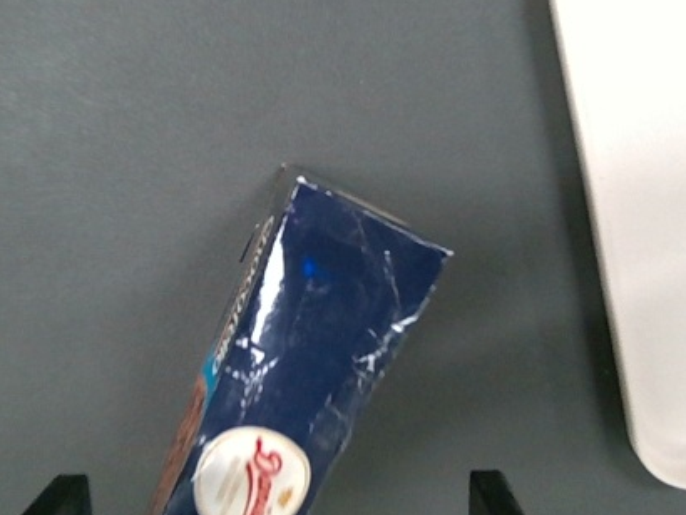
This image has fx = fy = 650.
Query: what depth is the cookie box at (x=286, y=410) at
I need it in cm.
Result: 16 cm.
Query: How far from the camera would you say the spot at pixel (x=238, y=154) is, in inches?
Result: 10 in.
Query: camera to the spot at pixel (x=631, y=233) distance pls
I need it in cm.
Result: 27 cm.
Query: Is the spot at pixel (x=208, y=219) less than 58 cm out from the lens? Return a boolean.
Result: True
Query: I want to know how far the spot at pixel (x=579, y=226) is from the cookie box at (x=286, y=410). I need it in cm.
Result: 16 cm.
